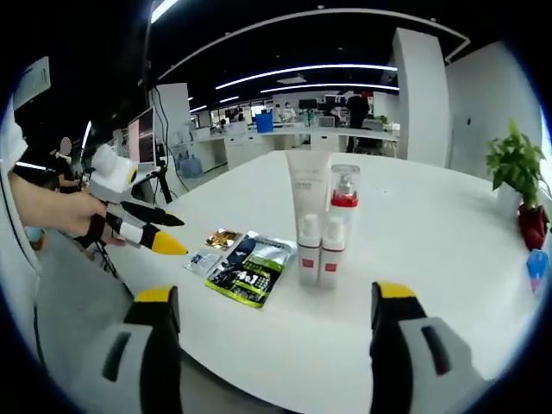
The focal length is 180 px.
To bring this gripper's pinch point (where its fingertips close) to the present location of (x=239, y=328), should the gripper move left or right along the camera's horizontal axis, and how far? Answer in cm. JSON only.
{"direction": "left", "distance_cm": 5.8}

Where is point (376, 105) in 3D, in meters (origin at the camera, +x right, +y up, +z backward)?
(3.153, 3.105, -4.333)

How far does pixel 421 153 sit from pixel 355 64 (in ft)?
9.889

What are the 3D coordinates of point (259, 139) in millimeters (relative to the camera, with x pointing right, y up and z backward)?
(-243, 1039, -2692)

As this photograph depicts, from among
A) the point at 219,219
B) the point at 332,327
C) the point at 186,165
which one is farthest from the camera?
the point at 186,165

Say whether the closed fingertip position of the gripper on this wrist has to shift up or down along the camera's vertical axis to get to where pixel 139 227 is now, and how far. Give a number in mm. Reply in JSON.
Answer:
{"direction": "up", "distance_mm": 28}

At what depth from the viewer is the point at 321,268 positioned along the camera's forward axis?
0.226 m

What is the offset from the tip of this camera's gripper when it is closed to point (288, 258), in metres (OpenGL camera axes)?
(0.013, -0.038, -0.184)

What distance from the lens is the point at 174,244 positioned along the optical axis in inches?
8.28

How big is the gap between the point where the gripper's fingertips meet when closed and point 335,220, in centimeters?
10.4

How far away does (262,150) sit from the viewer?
110.09 inches

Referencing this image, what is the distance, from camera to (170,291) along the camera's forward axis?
8.3cm

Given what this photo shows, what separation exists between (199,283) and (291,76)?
19.645 feet

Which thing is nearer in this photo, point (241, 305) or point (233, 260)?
point (241, 305)

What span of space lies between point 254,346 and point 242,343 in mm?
15

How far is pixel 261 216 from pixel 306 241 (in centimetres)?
25.0

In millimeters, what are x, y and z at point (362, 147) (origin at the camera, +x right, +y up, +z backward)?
(1497, 985, -2714)

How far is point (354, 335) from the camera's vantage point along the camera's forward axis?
166 millimetres

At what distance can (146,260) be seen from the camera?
320 millimetres

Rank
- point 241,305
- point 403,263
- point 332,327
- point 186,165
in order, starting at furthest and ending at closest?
point 186,165, point 403,263, point 241,305, point 332,327

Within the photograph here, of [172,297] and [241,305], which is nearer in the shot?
[172,297]

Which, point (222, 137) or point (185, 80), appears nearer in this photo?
point (222, 137)

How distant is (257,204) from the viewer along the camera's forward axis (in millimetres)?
513

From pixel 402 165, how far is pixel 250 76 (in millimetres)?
4869

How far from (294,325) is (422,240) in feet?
1.040

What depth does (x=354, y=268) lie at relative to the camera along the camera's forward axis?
0.878 feet

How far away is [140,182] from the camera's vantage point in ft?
1.646
